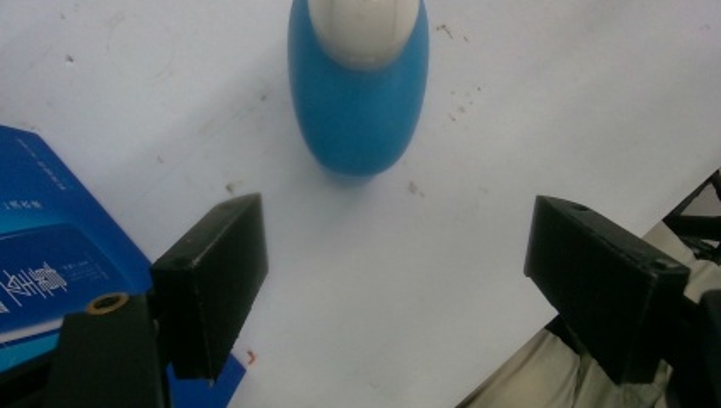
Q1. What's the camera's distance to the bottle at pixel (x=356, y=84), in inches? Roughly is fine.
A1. Estimated at 5 inches.

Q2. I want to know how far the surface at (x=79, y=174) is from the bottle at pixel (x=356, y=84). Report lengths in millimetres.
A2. approx 269 millimetres

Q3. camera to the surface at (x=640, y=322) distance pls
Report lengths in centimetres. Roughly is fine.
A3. The camera is 7 centimetres from the surface at (x=640, y=322).

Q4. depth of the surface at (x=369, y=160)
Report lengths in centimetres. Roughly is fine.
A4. 14 centimetres or so.

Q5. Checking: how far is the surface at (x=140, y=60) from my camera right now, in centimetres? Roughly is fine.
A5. It's about 28 centimetres away.

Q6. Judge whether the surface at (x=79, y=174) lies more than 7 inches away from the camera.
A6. Yes.

